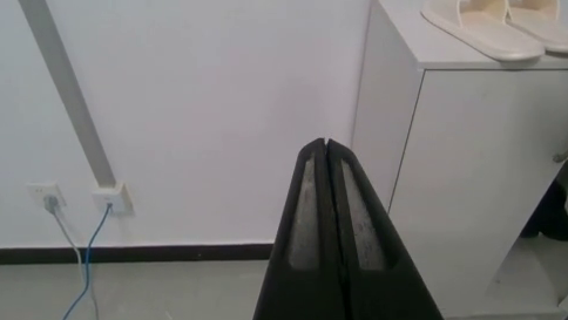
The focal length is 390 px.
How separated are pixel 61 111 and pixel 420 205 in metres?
0.686

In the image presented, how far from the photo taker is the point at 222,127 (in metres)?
0.797

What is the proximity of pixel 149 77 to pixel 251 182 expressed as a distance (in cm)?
31.7

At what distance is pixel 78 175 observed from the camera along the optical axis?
0.862 m

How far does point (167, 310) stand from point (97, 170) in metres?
0.390

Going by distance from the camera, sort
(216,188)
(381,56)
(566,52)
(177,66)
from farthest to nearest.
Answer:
1. (216,188)
2. (177,66)
3. (381,56)
4. (566,52)

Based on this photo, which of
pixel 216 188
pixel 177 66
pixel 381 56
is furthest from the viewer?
pixel 216 188

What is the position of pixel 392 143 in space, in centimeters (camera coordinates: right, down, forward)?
(15.5, -2.3, 54.7)

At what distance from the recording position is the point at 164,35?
0.679m

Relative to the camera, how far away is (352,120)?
79.5 centimetres

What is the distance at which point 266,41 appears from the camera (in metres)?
0.691

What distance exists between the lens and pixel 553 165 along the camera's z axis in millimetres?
542

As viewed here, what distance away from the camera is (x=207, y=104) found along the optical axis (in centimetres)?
76.3

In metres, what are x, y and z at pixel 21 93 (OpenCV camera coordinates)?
(-0.493, -0.126, 0.735)

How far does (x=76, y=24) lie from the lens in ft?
2.175

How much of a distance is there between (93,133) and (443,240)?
700 millimetres

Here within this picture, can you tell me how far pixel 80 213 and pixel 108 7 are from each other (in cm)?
52.2

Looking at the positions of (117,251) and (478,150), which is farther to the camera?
(117,251)

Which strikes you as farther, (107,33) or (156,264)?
(156,264)

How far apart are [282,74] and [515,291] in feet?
2.404

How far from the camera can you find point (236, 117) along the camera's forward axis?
2.574 ft

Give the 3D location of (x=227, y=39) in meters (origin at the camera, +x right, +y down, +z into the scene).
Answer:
(-0.100, -0.213, 0.686)

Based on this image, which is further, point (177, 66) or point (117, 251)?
point (117, 251)
